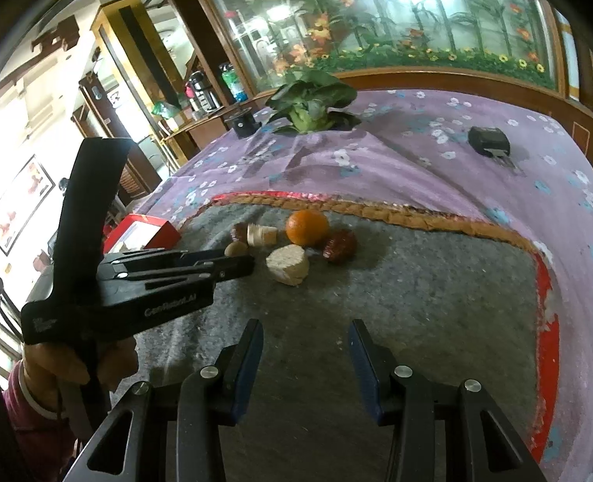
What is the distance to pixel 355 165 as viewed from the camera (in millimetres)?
267

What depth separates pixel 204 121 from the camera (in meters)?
1.470

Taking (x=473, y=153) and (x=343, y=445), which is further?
(x=473, y=153)

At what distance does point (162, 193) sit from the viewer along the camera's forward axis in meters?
0.499

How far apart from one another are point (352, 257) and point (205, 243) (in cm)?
17.2

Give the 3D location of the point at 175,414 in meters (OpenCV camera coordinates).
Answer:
(-0.042, 0.057, 0.057)

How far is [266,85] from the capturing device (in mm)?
1325

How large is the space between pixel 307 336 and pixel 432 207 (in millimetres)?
146

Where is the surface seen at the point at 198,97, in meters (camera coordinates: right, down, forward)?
(-0.792, -1.195, 1.586)

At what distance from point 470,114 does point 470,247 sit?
34.8cm

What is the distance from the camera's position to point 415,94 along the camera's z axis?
1.385 feet

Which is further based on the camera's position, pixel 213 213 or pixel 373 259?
pixel 213 213

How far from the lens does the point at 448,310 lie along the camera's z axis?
12.1cm

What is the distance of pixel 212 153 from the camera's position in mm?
563

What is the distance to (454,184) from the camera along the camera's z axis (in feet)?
0.648

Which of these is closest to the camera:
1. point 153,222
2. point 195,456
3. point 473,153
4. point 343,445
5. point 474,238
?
point 195,456

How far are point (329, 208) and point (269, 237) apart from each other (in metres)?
0.061

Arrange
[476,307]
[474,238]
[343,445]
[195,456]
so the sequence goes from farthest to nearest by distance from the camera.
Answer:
1. [474,238]
2. [476,307]
3. [343,445]
4. [195,456]

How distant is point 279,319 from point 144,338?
0.149m

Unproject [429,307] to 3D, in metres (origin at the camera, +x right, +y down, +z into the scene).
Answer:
(0.083, 0.039, 0.128)

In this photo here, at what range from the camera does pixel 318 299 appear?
163 millimetres
